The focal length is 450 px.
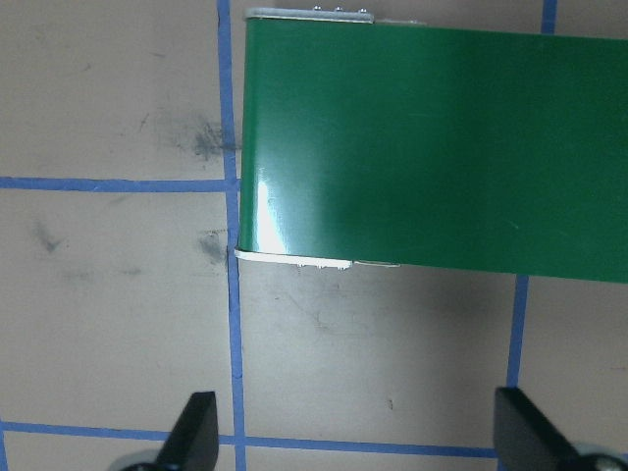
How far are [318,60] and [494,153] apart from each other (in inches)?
4.96

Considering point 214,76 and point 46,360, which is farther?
point 46,360

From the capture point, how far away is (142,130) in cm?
37.3

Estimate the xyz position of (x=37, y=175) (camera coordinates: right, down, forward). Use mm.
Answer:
(-240, -51, 387)

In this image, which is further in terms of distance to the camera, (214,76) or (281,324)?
(281,324)

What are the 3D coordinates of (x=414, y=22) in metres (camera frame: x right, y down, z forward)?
(0.072, -0.160, 0.342)

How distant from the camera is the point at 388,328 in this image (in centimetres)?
39.2

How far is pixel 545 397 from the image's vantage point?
0.394 meters

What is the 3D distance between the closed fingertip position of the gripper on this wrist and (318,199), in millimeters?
162

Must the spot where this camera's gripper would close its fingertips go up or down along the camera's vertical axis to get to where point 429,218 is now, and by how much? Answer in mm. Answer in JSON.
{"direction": "up", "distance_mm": 69}

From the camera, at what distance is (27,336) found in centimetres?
41.8

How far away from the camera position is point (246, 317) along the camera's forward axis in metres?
0.399

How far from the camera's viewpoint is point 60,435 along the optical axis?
43.7cm

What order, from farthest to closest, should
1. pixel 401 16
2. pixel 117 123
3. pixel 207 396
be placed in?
pixel 117 123 > pixel 401 16 > pixel 207 396

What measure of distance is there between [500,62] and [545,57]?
0.027 metres

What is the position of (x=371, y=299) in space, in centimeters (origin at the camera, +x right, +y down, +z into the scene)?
(4.5, 5.6, 38.8)

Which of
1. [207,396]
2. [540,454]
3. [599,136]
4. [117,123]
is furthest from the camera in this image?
[117,123]

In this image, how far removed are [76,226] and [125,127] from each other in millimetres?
98

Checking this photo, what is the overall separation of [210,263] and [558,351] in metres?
0.307

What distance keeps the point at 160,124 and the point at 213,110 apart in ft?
0.151

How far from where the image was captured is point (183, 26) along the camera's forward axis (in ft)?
1.164

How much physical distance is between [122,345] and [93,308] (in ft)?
0.139

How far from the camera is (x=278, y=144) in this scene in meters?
0.296

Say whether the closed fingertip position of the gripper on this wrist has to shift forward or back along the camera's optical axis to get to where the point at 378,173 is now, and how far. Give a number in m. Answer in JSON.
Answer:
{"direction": "forward", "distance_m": 0.135}

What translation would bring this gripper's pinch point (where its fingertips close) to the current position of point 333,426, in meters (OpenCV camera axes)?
(0.002, 0.116, 0.254)

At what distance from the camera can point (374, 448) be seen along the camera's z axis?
41.5 cm

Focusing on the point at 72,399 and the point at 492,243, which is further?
the point at 72,399
